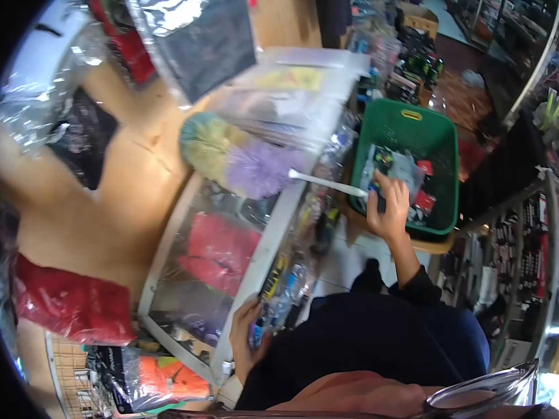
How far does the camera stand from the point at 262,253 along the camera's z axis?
435 mm

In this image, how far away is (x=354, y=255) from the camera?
136.0cm

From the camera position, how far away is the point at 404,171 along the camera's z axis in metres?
0.869

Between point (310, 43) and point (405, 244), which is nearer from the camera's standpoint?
point (405, 244)

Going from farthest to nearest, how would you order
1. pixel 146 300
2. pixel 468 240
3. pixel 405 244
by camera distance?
pixel 468 240
pixel 146 300
pixel 405 244

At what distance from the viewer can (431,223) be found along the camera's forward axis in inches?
29.09

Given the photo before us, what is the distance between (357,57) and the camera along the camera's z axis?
20.31 inches

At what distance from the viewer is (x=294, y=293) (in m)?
0.859

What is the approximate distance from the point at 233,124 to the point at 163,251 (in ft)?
1.213

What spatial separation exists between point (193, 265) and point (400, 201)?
47.9 cm

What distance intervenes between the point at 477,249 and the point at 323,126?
972mm

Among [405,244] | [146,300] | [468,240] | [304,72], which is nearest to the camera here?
[405,244]

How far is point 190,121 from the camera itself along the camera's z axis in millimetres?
515

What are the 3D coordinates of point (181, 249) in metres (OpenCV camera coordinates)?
(-0.254, 0.099, 0.504)

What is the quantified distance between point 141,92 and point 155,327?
545 millimetres

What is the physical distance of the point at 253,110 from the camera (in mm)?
505

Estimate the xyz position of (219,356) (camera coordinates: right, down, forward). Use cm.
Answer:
(-13.8, 30.7, 36.7)

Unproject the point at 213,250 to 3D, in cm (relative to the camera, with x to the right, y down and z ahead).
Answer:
(-16.1, 9.8, 49.4)

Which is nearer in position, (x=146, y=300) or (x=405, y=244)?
(x=405, y=244)

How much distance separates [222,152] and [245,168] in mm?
63

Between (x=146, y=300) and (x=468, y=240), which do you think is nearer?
(x=146, y=300)

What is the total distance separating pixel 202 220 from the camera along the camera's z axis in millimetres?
510

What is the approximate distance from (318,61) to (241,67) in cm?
40.3
